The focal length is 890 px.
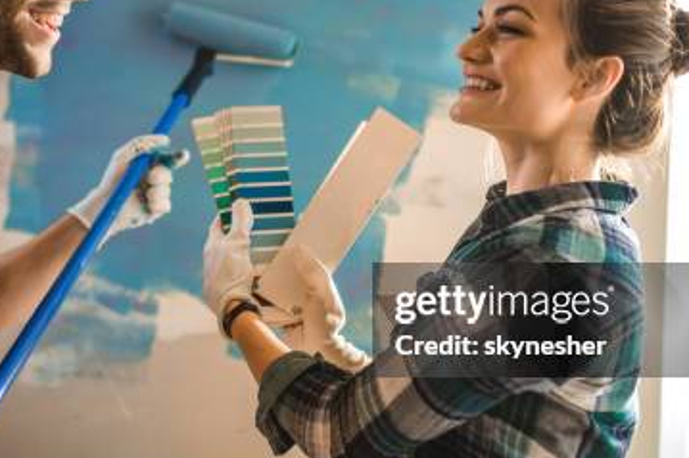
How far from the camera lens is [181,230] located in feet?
5.12

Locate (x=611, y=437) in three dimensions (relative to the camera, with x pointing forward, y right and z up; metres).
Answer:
(1.09, 0.31, -0.25)

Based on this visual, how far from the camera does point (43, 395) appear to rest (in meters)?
1.53

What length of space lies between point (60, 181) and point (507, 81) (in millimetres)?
793

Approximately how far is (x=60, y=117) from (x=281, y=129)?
391 millimetres

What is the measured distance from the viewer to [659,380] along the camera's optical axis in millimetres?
1697

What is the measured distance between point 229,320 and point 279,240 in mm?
224

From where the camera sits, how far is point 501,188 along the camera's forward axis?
1.33 meters

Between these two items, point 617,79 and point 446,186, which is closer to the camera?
point 617,79

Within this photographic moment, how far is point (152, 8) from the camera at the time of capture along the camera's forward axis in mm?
1521

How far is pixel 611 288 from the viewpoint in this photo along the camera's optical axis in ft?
3.41

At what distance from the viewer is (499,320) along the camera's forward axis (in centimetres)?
100

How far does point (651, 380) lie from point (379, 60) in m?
0.77

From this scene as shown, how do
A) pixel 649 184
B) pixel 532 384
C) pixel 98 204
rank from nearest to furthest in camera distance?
1. pixel 532 384
2. pixel 98 204
3. pixel 649 184

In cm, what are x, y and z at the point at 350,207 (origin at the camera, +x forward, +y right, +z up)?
(145, 1, 3)

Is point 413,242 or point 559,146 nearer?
point 559,146

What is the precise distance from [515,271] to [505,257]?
0.06 feet

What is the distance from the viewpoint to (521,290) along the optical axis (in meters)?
1.04

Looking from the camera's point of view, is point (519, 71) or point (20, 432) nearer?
point (519, 71)

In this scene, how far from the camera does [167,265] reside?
156cm

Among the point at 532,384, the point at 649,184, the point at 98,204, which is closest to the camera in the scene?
the point at 532,384

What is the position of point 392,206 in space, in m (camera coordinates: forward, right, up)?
(1.61, 0.09, 0.04)

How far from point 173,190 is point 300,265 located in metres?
0.29
